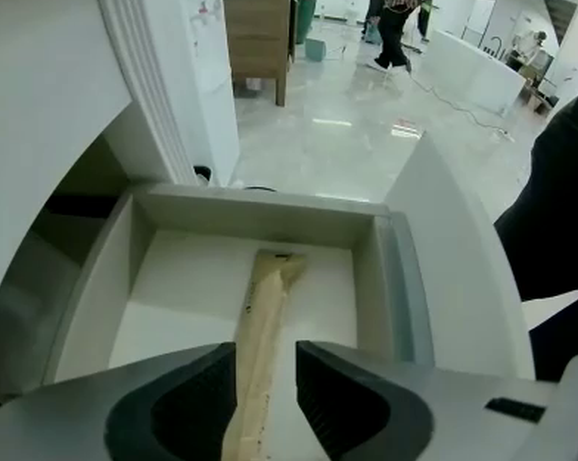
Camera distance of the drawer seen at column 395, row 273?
14.6 cm.
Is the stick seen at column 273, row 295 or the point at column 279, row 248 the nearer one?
The stick seen at column 273, row 295.
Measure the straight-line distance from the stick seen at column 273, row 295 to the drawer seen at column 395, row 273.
9.4 cm.
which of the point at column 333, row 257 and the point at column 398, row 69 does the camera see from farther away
The point at column 398, row 69.
